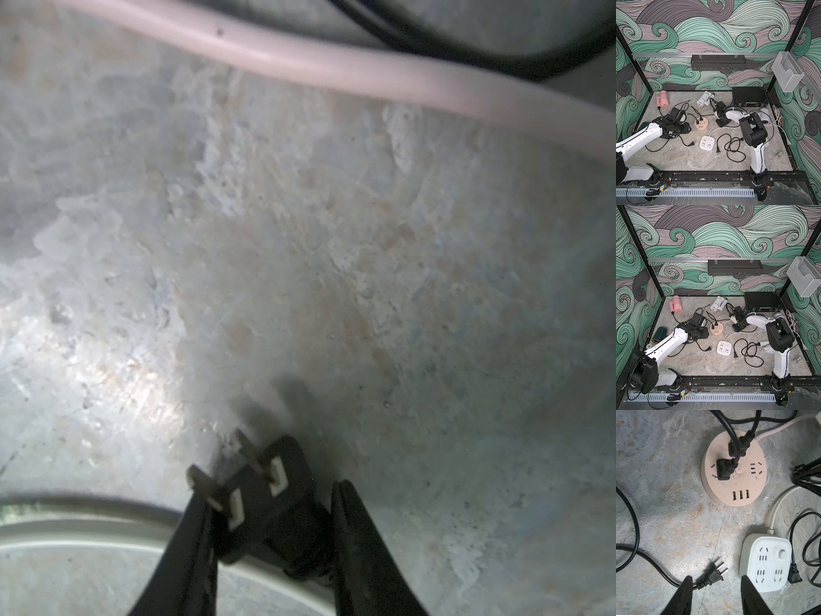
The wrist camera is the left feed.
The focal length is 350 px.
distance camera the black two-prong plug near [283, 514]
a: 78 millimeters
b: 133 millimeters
a
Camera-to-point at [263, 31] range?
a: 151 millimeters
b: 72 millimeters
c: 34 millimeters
b
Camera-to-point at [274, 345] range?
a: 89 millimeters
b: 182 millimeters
a
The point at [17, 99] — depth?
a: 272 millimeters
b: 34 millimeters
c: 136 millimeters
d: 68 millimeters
d
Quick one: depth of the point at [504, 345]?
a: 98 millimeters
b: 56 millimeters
a
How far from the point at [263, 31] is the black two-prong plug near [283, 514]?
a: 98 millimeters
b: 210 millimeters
a
